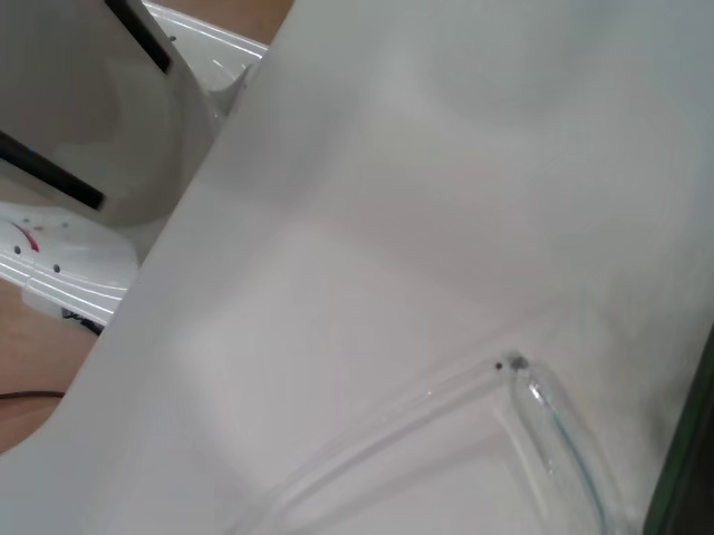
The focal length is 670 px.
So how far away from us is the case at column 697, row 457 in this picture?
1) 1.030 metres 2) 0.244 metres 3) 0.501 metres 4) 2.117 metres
2
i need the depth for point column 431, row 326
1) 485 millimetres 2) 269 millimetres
2
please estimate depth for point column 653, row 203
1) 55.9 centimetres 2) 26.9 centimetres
2
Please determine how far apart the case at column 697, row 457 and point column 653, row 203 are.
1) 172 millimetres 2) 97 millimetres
2
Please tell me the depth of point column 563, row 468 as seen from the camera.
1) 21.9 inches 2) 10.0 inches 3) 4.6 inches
2
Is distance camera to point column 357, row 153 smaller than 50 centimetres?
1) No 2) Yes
2
